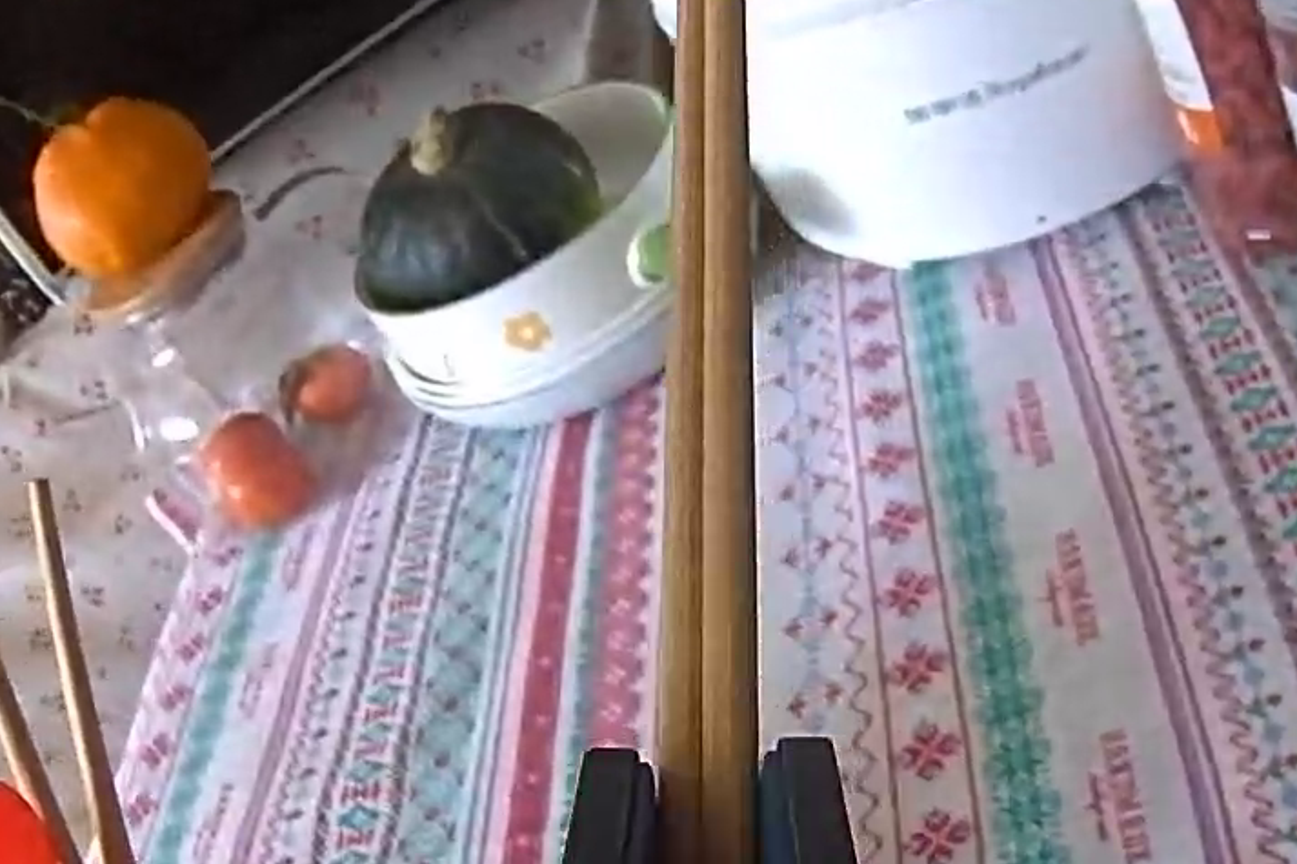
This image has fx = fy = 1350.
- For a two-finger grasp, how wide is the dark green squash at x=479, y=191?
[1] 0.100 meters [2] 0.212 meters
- 1
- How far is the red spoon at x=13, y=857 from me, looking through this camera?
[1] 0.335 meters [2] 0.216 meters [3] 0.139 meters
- 2
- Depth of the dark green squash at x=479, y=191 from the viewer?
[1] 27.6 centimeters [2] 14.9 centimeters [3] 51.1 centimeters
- 3
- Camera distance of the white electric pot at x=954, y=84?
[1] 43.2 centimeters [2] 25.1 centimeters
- 1
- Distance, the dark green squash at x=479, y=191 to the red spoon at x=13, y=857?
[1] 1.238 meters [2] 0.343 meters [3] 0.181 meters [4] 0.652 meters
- 2
